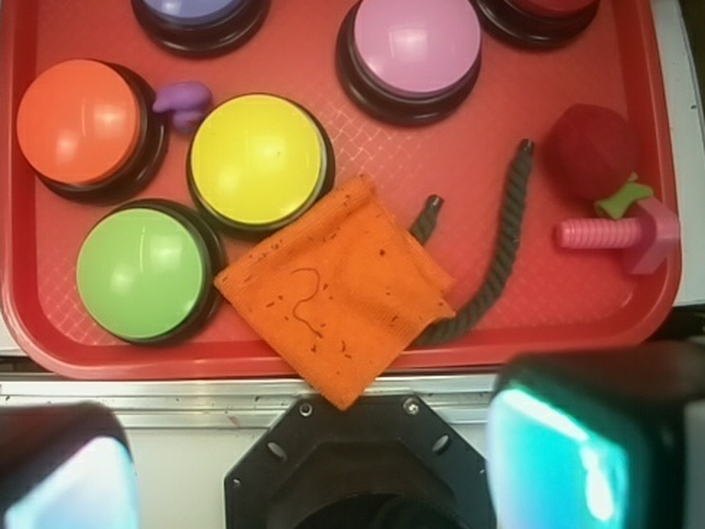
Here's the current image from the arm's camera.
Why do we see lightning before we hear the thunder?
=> Light travels much faster than sound, so the flash reaches us first.
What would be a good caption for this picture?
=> A red tray holds colorful round buttons, an orange cloth, a dark rope and a few small toys.
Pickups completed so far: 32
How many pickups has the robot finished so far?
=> 32 pickups
Estimate how far the cloth at x=334, y=284 lies from the orange button at x=77, y=122 in the physical scene.
=> 6.5 in.
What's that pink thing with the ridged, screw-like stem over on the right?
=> A toy bolt
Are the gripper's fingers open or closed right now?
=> Open
